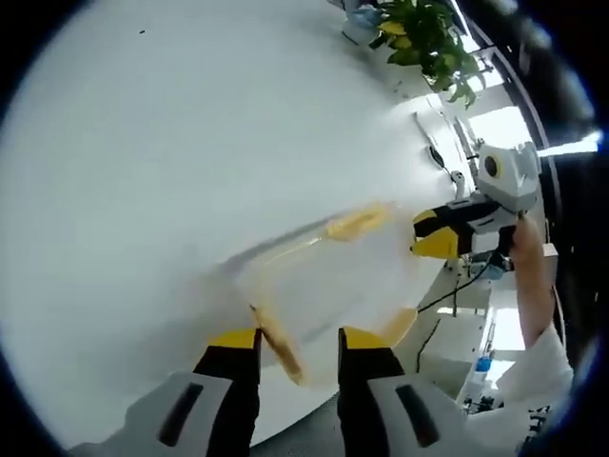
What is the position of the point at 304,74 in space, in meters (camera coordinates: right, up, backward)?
(0.006, 0.250, -0.238)

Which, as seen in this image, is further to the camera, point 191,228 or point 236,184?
point 236,184

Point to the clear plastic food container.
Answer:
(328, 276)

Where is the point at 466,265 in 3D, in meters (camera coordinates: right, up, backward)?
(3.228, -0.566, -2.898)

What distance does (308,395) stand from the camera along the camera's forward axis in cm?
18.4

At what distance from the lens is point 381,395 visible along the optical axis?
0.154 ft

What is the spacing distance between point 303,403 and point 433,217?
26.6 centimetres

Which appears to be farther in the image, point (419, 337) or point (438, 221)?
point (419, 337)

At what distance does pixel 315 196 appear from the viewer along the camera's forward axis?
8.61 inches

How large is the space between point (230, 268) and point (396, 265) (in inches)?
9.77

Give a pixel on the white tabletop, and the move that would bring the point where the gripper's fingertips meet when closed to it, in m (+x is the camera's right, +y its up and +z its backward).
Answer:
(190,143), offset (-0.099, 0.135, -0.026)

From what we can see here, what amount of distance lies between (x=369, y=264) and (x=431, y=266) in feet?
0.774

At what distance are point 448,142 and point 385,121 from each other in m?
0.733

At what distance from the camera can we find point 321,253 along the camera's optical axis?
21.4 centimetres

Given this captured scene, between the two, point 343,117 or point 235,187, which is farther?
point 343,117

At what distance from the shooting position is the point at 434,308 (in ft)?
6.830

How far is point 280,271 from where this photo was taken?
187 millimetres

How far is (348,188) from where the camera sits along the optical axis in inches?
9.83

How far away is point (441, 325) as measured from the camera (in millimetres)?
2043
